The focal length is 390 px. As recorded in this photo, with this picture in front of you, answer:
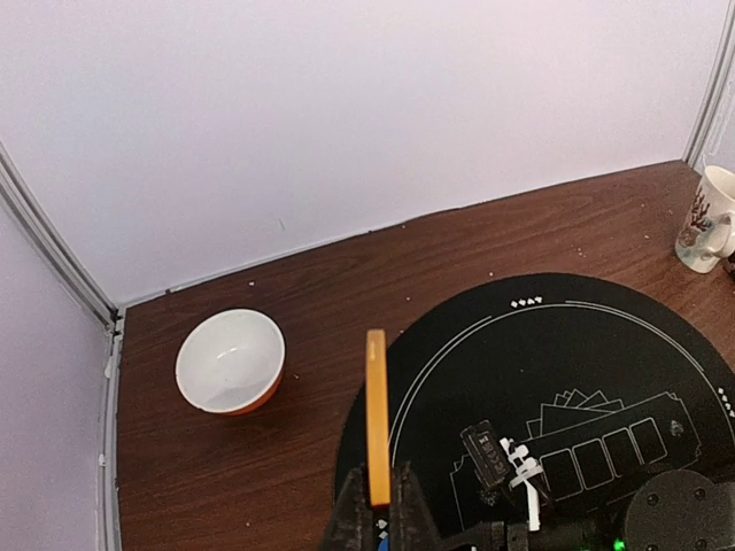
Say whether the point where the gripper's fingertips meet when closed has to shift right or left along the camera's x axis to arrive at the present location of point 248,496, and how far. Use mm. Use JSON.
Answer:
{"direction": "left", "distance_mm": 124}

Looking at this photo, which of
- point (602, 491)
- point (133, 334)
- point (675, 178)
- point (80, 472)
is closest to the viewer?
point (602, 491)

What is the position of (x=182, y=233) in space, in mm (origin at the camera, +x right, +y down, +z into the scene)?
(-260, -71, 465)

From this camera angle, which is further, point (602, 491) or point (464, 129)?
point (464, 129)

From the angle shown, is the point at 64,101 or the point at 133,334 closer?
the point at 64,101

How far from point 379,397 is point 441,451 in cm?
28.1

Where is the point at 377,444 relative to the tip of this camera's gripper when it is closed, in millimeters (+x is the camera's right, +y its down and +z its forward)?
(-1, -16, -10)

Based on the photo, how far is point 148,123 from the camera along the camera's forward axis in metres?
0.347

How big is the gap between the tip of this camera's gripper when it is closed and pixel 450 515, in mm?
255

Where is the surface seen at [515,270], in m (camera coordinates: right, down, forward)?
(0.174, -0.022, 0.472)

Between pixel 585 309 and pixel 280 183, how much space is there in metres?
0.405

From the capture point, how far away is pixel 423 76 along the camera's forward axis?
411 millimetres

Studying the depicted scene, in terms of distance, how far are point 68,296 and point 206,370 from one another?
26.0 centimetres

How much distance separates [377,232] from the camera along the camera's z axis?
0.538 m

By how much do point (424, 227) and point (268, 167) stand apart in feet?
0.751

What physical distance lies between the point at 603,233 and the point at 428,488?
1.429 ft

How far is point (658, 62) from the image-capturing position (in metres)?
0.466

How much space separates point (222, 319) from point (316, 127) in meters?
0.242

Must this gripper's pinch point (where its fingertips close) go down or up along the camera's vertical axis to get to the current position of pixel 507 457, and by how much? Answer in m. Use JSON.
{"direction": "down", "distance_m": 0.070}

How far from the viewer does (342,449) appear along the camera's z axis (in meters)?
0.342

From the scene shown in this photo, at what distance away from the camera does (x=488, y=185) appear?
0.560m

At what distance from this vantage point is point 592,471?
299mm

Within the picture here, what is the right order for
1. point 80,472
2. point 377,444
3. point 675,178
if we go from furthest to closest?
point 675,178 > point 80,472 > point 377,444

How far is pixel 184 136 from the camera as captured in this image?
1.229 ft

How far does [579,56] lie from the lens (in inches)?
17.11

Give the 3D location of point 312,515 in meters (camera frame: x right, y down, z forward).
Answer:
(-0.059, 0.205, 0.302)

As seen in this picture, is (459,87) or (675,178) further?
(675,178)
